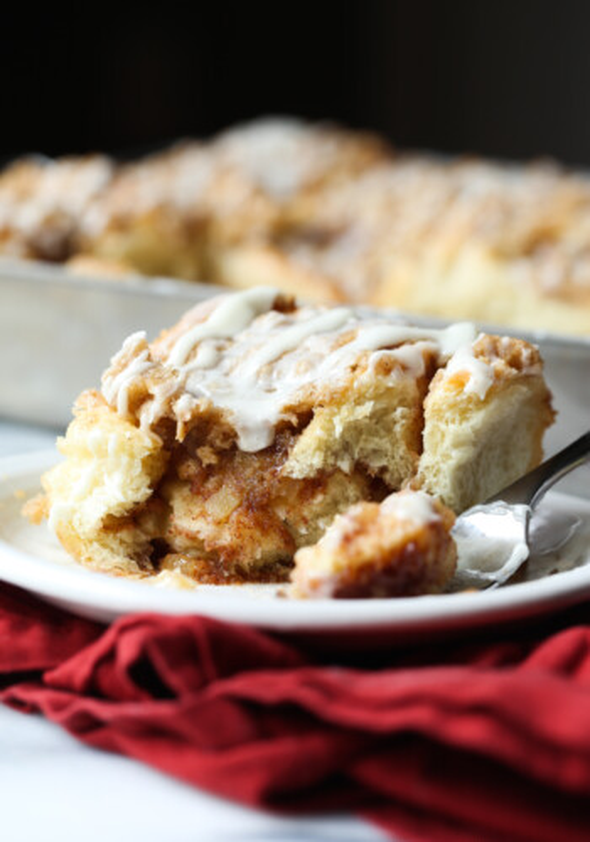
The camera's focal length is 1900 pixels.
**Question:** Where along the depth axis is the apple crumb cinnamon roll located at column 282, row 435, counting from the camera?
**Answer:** 36.3 centimetres.

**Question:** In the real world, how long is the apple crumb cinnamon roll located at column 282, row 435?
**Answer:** 10.2 centimetres.

